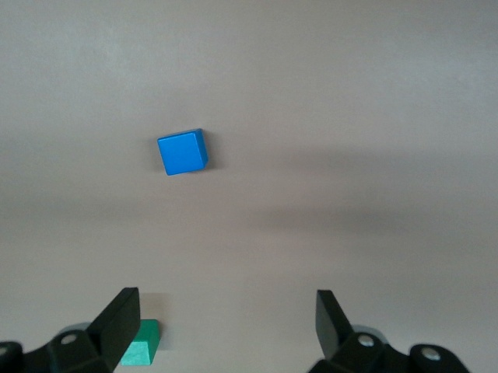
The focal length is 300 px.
Does the end effector need a leftward or rightward shift to align with the blue block?
left
How far forward must the end effector still travel before its fingertips come level with the blue block? Use centimeters.
about 22.7 centimetres
